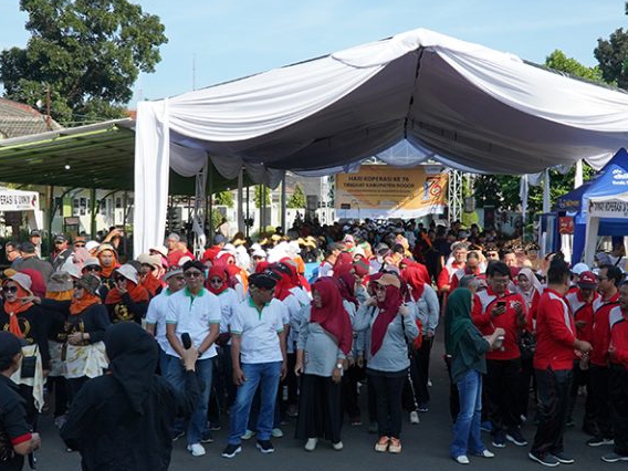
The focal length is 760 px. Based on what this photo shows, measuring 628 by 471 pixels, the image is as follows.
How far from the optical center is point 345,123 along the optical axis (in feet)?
55.1

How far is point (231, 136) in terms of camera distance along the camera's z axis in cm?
1094

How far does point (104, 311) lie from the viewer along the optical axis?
6482 millimetres

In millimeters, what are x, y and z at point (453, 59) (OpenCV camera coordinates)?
(1930, -2434, 10404)

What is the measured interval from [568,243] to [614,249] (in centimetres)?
214

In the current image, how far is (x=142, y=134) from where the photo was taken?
1027 centimetres

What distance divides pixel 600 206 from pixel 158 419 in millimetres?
8605

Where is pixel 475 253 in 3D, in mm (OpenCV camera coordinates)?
(1937, 218, 9003)

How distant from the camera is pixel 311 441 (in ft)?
21.5

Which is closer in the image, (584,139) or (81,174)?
(584,139)

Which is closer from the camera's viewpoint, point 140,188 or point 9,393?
point 9,393

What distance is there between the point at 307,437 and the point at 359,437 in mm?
632

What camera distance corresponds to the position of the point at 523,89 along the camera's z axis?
1057cm

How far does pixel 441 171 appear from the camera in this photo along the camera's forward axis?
92.1 ft

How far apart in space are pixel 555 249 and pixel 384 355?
33.1 ft

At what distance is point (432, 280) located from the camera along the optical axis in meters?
17.0

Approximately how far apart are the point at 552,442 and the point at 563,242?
31.8ft

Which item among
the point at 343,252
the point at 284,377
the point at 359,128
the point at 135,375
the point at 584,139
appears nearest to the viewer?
the point at 135,375

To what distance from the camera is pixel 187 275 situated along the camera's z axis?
634 cm

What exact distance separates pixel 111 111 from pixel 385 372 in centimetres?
3808

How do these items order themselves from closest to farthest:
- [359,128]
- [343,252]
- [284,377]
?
[284,377], [343,252], [359,128]

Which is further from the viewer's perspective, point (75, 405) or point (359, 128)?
point (359, 128)

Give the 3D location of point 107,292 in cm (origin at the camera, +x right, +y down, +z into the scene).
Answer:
(-199, 55, 732)
